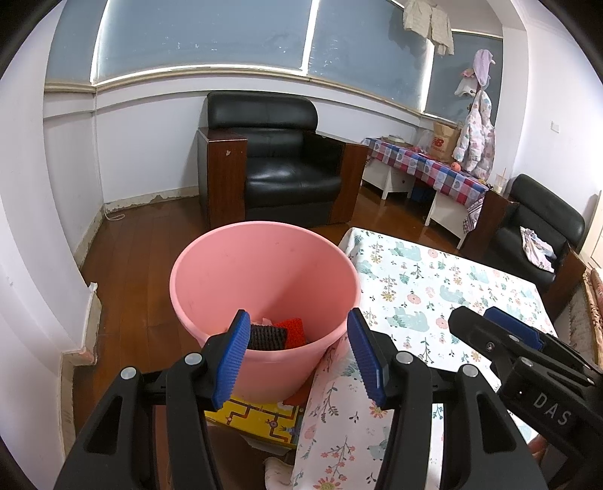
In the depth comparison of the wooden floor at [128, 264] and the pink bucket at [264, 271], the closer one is the pink bucket.
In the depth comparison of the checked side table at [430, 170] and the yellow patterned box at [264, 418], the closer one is the yellow patterned box.
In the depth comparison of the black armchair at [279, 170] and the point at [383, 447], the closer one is the point at [383, 447].
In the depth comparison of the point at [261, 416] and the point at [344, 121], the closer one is the point at [261, 416].
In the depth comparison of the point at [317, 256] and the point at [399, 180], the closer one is the point at [317, 256].
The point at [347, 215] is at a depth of 147.4 cm.
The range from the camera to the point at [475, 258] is 132.4 cm.
